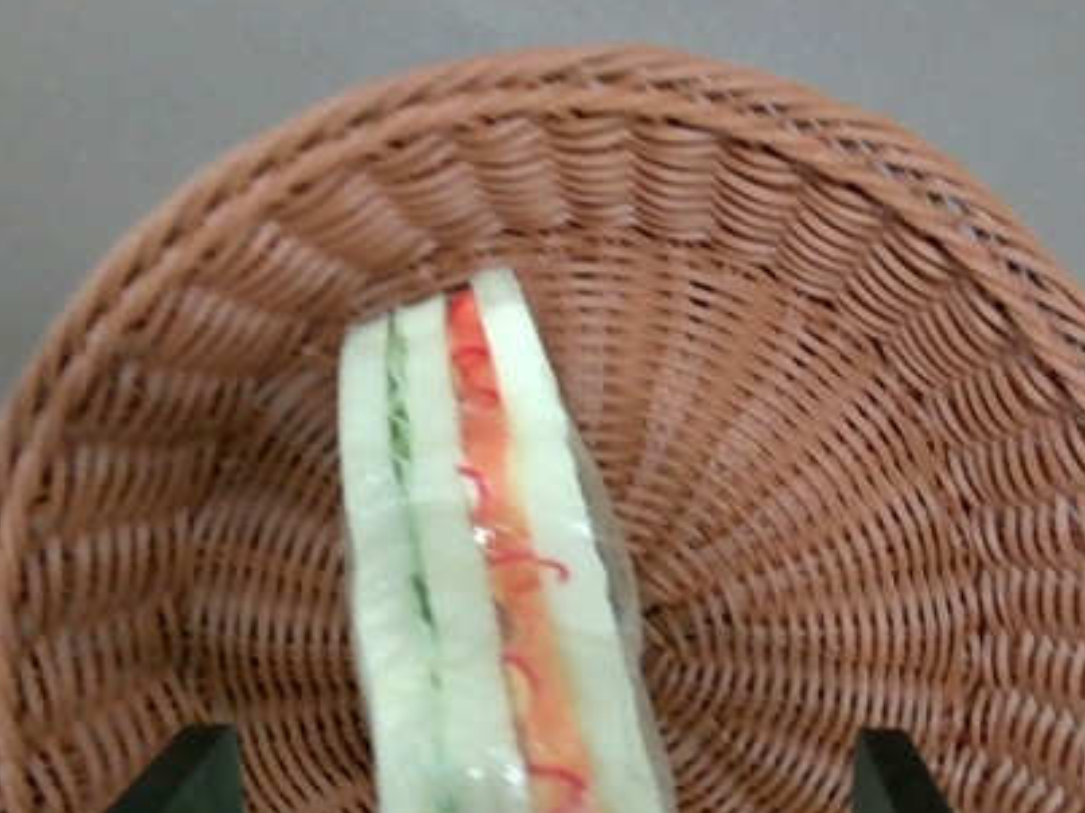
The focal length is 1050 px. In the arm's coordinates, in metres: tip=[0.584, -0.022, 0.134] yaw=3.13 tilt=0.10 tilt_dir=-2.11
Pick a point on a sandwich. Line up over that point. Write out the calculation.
Sandwich: at (494, 615)
Spot straight below the gripper: (556, 696)
Offset right in the image ≈ -0.011 m
Offset up in the image ≈ 0.012 m
Image right, in the arm's axes = (cos(yaw), sin(yaw)) = (cos(3.13), sin(3.13)) = (-1.000, 0.012)
Image up, in the arm's axes = (-sin(yaw), cos(yaw)) = (-0.012, -1.000)
Move = offset right * image right + offset up * image up = -0.011 * (-1.000, 0.012) + 0.012 * (-0.012, -1.000) = (0.011, -0.012) m
Goal = tip + move = (0.584, -0.022) + (0.011, -0.012) = (0.595, -0.034) m
Distance to move = sqrt(0.011^2 + (-0.012)^2) = 0.016 m
Lined up already (within 0.02 m)? 0.016 < 0.02, so yes
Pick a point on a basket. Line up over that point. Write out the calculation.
Basket: at (895, 453)
Spot straight below the gripper: (556, 696)
Offset right in the image ≈ 0.091 m
Offset up in the image ≈ 0.031 m
Image right, in the arm's axes = (cos(yaw), sin(yaw)) = (cos(3.13), sin(3.13)) = (-1.000, 0.012)
Image up, in the arm's axes = (-sin(yaw), cos(yaw)) = (-0.012, -1.000)
Move = offset right * image right + offset up * image up = 0.091 * (-1.000, 0.012) + 0.031 * (-0.012, -1.000) = (-0.091, -0.030) m
Goal = tip + move = (0.584, -0.022) + (-0.091, -0.030) = (0.493, -0.052) m
Distance to move = sqrt((-0.091)^2 + (-0.030)^2) = 0.096 m
Lined up already (within 0.02 m)? 0.096 >= 0.02, so no
